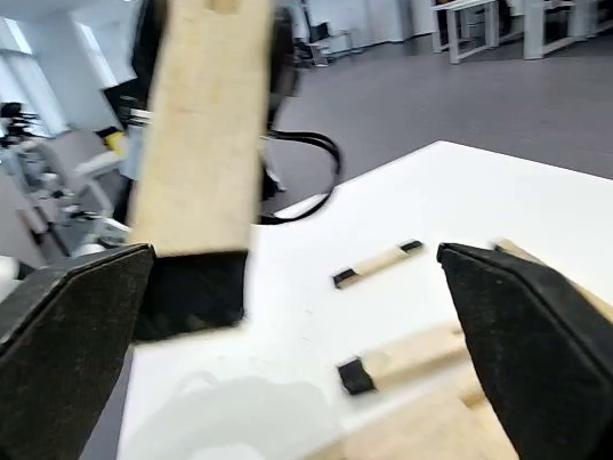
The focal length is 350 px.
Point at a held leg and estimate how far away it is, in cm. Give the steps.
Position in the image: (206, 87)
Edges: (148, 134), (257, 144)
Size in pixels = √((257 − 148)² + (144 − 134)²) = 109 px
True size ≈ 4.5 cm
Distance from the camera = focal length × true size ÷ size in pixels = 350 × 4.5 ÷ 109 = 14.4 cm
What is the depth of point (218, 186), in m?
0.140
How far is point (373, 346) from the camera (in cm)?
38.4
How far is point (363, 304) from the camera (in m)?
0.444
